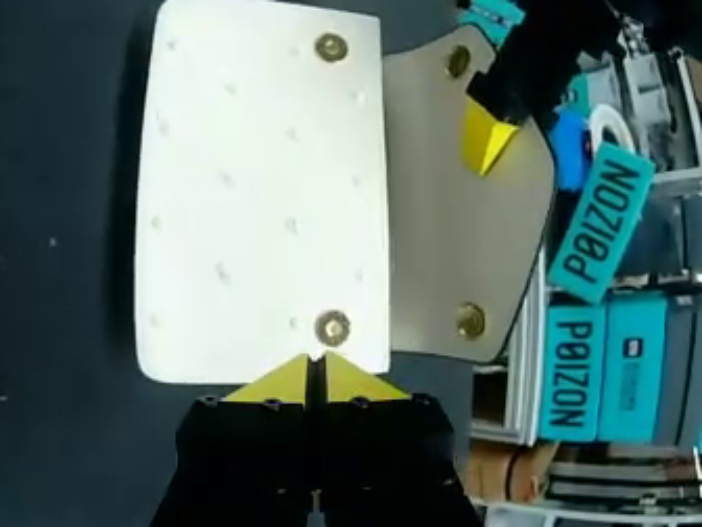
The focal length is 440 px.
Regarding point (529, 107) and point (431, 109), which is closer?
point (529, 107)

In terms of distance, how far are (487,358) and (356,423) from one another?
0.167 m

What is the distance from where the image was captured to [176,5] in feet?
0.631

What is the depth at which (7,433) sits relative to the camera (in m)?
0.165

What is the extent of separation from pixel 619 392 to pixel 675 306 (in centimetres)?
23.8

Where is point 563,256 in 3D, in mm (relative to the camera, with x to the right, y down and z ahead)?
(491, -1, 943)

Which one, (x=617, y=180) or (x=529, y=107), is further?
(x=617, y=180)

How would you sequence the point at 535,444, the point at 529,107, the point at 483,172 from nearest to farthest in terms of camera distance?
1. the point at 529,107
2. the point at 483,172
3. the point at 535,444

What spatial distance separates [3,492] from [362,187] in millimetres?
261

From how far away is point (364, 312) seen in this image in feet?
0.743

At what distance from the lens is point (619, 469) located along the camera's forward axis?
7.252ft

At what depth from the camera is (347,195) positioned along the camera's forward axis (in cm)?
22.5

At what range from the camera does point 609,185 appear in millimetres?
860

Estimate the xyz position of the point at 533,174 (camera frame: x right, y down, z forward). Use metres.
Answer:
(0.090, -0.040, 0.200)

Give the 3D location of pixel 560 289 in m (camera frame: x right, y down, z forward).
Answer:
(0.511, 0.079, 0.996)

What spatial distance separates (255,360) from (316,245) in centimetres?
6.4

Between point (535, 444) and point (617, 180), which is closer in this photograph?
point (617, 180)

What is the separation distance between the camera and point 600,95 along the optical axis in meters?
2.244

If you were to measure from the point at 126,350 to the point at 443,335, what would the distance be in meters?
0.179

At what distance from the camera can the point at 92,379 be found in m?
0.208

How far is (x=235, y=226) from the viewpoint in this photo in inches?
8.07

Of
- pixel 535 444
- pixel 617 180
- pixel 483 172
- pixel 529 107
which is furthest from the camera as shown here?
pixel 535 444

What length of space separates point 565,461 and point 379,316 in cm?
304.4
